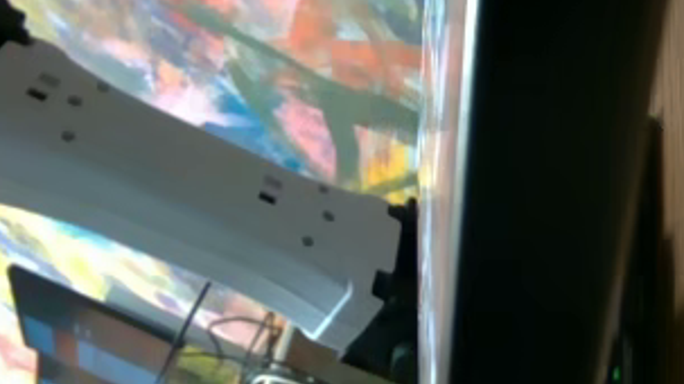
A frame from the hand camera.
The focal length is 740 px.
estimated depth of the surface at x=384, y=125	122.1 cm
which farther the surface at x=667, y=222 vs the surface at x=299, y=91	the surface at x=299, y=91
distance the surface at x=651, y=330 to the surface at x=416, y=44	72.2 cm
the surface at x=651, y=330 depth estimate	40.1 cm
farthest of the surface at x=224, y=129 and the surface at x=416, y=44	the surface at x=224, y=129
